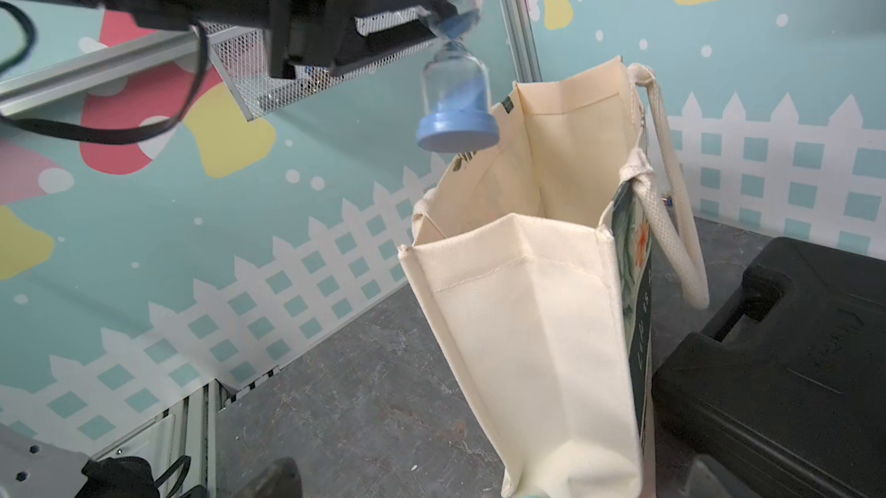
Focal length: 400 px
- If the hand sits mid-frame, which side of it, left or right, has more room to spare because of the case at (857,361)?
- left
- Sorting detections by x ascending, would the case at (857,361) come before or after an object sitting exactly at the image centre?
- after
